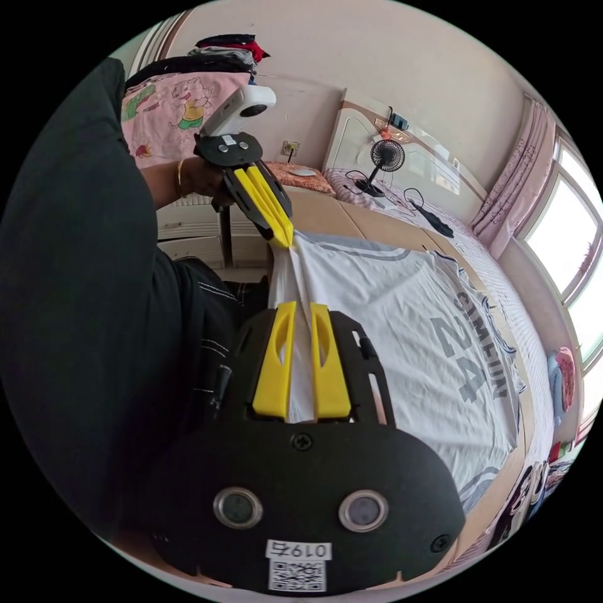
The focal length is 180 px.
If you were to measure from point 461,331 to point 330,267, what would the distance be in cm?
33.1

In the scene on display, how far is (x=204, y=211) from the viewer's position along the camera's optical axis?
71.9 cm

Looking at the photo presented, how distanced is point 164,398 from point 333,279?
0.276 meters

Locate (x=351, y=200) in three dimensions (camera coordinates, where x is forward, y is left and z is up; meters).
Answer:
(0.690, -0.212, 0.477)

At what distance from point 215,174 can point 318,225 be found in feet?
0.955

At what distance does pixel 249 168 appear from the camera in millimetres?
168

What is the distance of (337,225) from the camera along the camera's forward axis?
0.432 meters

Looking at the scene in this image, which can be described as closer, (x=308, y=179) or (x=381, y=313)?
(x=381, y=313)

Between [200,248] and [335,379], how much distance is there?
3.563 feet

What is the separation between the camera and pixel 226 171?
0.155 meters

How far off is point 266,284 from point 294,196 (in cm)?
37.2

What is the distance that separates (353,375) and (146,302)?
156 millimetres

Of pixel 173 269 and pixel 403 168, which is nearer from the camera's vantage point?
pixel 173 269

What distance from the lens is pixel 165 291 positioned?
0.137 metres

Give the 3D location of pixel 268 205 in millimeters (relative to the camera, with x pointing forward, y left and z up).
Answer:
(188, 42, 122)

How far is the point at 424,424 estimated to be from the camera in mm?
178

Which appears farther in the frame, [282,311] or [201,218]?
[201,218]

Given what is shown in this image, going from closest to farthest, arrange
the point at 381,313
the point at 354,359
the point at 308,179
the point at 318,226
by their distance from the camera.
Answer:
the point at 354,359 < the point at 381,313 < the point at 318,226 < the point at 308,179

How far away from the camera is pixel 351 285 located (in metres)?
0.294

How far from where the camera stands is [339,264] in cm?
32.0

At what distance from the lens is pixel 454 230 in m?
1.018

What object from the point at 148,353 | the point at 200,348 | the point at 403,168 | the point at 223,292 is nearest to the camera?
the point at 148,353

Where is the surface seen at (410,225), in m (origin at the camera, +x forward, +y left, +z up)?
(0.645, -0.467, 0.359)
